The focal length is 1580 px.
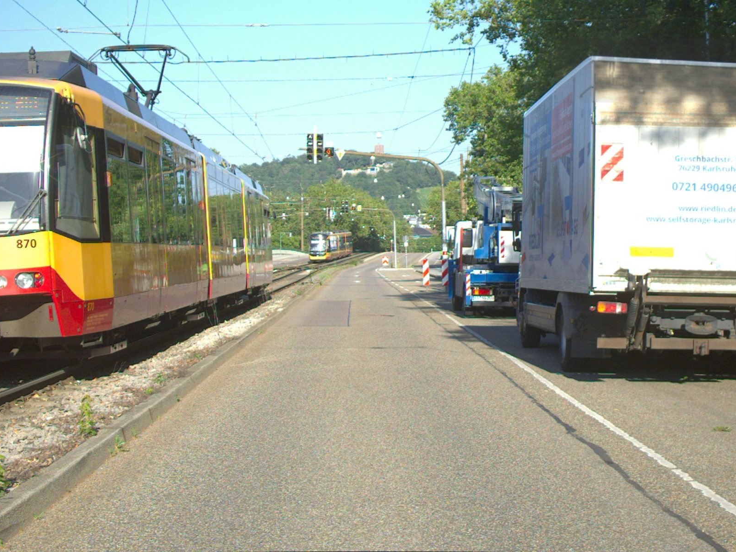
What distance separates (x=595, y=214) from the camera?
18.1m

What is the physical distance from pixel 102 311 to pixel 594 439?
7071mm

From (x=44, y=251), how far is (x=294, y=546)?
9.44 meters

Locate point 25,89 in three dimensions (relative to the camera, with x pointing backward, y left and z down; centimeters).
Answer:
(-1758, 383, -206)

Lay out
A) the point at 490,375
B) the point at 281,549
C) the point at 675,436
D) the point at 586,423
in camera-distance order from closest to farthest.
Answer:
the point at 281,549, the point at 675,436, the point at 586,423, the point at 490,375

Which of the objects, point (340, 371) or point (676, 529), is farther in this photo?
point (340, 371)

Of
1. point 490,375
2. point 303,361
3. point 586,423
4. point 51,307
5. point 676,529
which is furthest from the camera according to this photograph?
point 303,361

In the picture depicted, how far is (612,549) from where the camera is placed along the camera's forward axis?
809 centimetres

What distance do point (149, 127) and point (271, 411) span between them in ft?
24.5

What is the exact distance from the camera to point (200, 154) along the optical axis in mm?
27331

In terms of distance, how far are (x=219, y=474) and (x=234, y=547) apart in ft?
8.71

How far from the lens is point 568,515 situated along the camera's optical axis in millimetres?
9158

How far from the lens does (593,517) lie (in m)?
9.12

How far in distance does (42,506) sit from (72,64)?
34.6 ft

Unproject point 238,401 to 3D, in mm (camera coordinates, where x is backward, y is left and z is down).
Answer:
(-15893, 1307, 1256)

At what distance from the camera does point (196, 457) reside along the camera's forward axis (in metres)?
11.6

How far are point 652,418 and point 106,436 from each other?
5.38 m

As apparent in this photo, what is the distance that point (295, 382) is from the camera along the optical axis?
1829 centimetres

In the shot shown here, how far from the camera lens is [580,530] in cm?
860

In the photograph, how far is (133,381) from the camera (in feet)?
58.2

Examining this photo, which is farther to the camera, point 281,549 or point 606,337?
point 606,337

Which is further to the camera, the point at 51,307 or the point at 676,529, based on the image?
the point at 51,307

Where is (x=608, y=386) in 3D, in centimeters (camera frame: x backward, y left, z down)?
(-1803, -275, 125)
